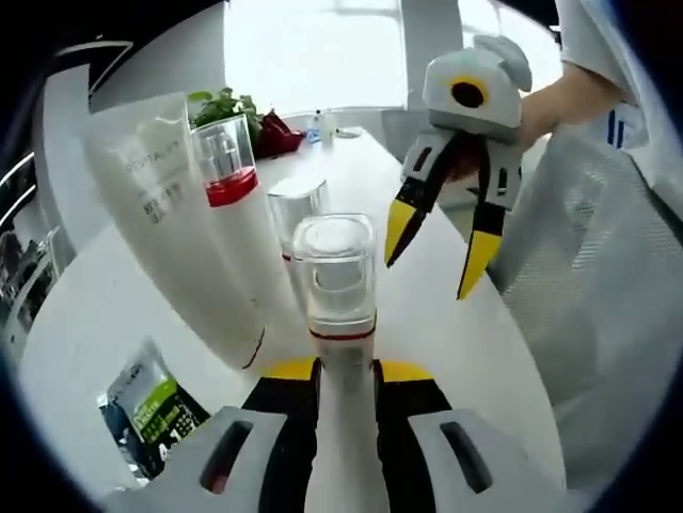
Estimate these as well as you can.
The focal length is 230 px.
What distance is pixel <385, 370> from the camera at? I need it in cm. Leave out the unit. 9.2
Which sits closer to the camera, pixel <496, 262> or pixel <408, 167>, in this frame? pixel <408, 167>
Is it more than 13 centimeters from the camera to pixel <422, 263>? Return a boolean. True
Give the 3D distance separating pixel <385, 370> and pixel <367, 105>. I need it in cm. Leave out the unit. 238.8
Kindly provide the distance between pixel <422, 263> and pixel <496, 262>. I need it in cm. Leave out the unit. 9.2
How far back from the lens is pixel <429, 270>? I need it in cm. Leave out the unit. 23.6
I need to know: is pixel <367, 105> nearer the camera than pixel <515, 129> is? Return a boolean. False
